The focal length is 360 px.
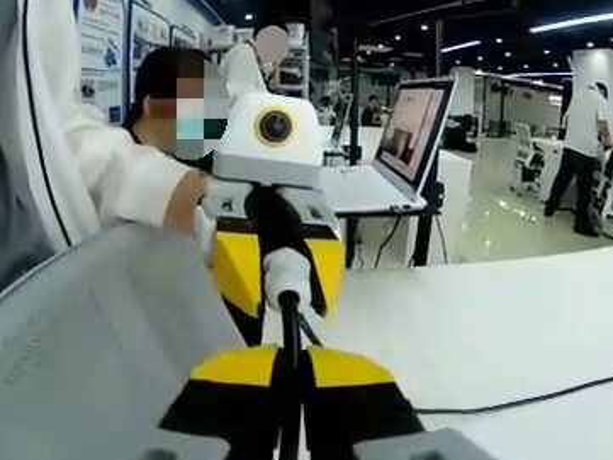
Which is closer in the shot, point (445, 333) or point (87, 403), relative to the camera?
point (87, 403)

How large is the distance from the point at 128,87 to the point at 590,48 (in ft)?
21.363

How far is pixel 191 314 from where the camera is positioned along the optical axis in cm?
37.1

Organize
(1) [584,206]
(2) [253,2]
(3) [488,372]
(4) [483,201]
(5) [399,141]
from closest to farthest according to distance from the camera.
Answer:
(3) [488,372]
(5) [399,141]
(1) [584,206]
(4) [483,201]
(2) [253,2]

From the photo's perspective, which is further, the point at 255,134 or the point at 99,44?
the point at 99,44

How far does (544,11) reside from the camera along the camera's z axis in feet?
11.220

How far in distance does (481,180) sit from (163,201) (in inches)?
201.79

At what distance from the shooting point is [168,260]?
1.192ft

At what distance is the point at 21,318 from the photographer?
0.175 meters

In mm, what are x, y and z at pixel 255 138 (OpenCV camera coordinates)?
(-35, -62, 236)

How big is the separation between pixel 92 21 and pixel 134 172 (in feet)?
7.338

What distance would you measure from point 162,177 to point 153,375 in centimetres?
18.8

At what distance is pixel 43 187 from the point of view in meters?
0.246

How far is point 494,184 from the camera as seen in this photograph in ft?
14.569

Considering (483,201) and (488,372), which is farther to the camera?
(483,201)

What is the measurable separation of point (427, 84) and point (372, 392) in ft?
2.419

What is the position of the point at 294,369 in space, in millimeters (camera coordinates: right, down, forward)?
(-4, 49, 119)

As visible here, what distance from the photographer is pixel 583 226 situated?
2758mm

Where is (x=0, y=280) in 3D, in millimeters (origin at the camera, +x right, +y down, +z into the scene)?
(-215, 44, 183)

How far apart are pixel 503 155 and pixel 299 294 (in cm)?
556.4

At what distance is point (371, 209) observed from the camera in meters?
0.638

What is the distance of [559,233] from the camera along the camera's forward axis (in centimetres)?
280.5

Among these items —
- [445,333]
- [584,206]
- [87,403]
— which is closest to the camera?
[87,403]
